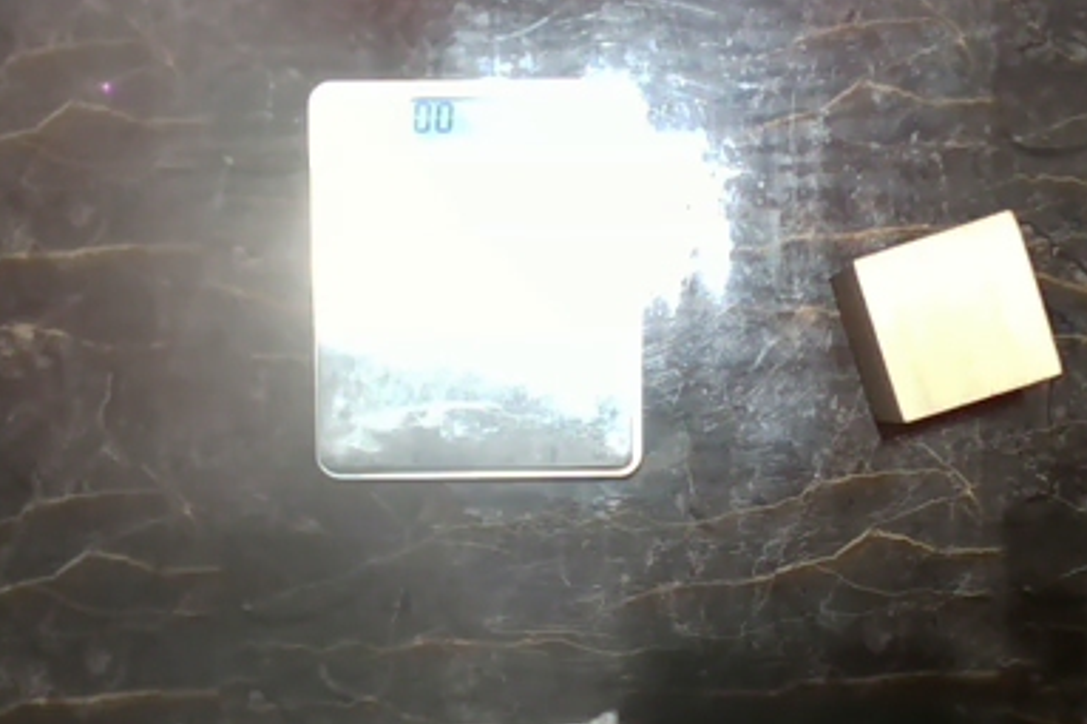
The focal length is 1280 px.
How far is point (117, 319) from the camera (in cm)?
42.4
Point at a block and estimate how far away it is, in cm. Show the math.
Pixel: (940, 302)
Opposite edges: (919, 239), (971, 401)
Size in the image = sqrt((971 - 919)**2 + (401 - 239)**2) = 170 px
True size ~ 4.9 cm
Depth = focal length * true size / size in the image = 1280 * 4.9 / 170 = 36.9 cm
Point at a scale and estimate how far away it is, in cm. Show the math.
Pixel: (498, 185)
Opposite edges: (495, 79), (502, 474)
Size in the image = sqrt((502 - 495)**2 + (474 - 79)**2) = 395 px
True size ~ 12.8 cm
Depth = focal length * true size / size in the image = 1280 * 12.8 / 395 = 41.5 cm
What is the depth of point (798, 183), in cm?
42.1
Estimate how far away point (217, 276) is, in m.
0.423
